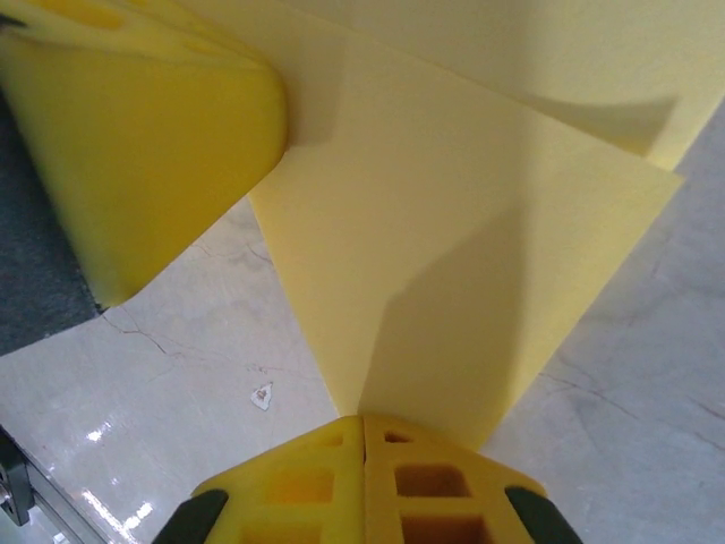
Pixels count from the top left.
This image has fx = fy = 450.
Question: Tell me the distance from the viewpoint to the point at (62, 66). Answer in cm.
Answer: It's about 4.3 cm away.

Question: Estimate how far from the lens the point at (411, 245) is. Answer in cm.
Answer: About 7.0 cm.

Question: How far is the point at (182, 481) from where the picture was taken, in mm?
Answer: Roughly 151 mm.

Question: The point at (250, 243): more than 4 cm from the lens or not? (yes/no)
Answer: Yes.

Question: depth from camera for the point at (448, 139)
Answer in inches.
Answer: That's 2.4 in.

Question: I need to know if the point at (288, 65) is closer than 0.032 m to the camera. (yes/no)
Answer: No.

